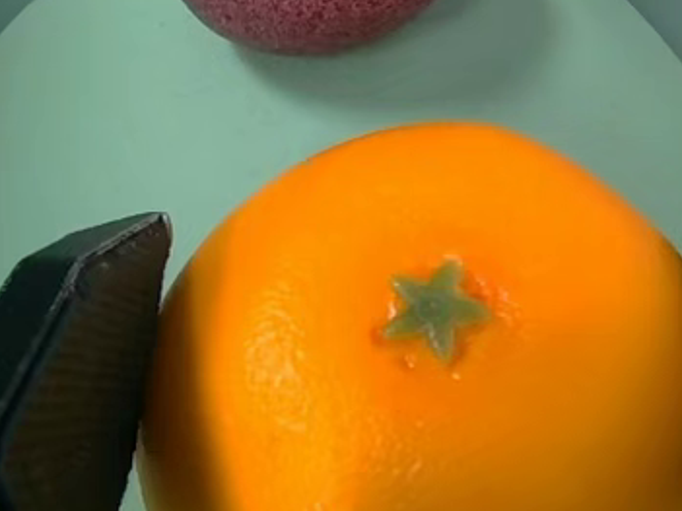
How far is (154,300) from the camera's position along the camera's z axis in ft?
0.307

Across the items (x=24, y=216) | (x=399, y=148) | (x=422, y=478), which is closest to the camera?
(x=422, y=478)

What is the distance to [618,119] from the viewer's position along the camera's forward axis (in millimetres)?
167

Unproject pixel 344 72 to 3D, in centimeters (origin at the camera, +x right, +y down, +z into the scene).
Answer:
(0.1, -4.3, 17.7)

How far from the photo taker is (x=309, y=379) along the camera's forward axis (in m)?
0.077

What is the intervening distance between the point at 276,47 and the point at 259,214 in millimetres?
70

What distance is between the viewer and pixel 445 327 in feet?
0.254

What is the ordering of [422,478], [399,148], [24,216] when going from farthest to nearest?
[24,216]
[399,148]
[422,478]

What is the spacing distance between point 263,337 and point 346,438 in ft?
0.045

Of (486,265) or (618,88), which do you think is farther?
(618,88)

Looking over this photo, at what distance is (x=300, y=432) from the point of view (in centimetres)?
7.5

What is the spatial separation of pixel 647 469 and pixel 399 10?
104mm

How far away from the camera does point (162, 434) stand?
0.085 meters

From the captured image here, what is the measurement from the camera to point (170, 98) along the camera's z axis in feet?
0.579

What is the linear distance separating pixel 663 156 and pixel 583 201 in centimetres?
8.6

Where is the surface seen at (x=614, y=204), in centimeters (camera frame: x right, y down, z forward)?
(3.2, -0.6, 8.9)

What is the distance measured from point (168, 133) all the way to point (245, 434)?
4.30 inches

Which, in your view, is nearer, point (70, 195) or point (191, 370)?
point (191, 370)

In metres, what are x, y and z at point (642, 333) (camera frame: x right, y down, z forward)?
(0.031, 0.008, 0.079)

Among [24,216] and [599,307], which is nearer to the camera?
[599,307]

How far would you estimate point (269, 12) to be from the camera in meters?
0.143

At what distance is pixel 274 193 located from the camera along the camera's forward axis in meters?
0.093
